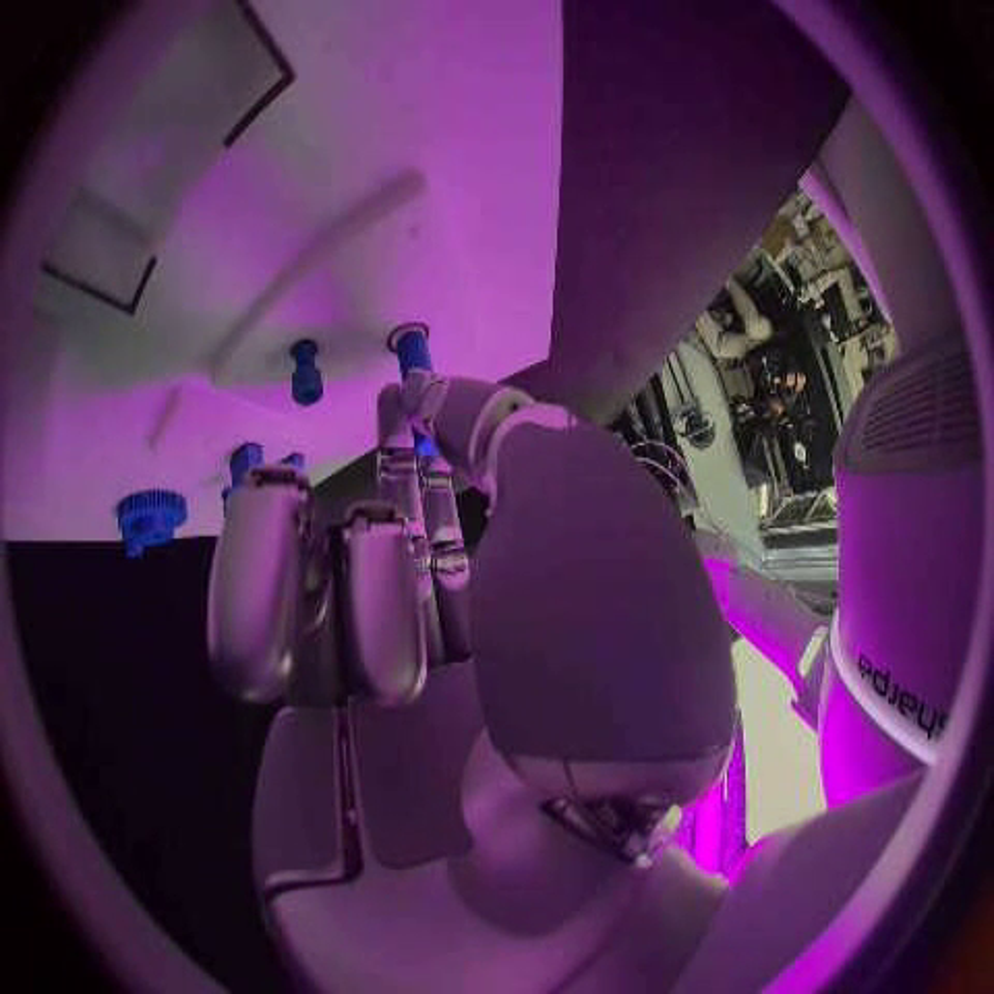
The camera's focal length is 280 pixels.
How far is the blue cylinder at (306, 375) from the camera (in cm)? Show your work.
Actual span ≈ 2.3 cm
Edge pixels: (305, 340), (308, 404)
Apparent span = √((308 − 305)² + (404 − 340)²) = 64 px
Depth = focal length × actual span / apparent span = 280 × 2.3 / 64 = 10.1 cm
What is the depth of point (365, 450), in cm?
23.3
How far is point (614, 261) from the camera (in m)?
0.134
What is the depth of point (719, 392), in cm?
195.9
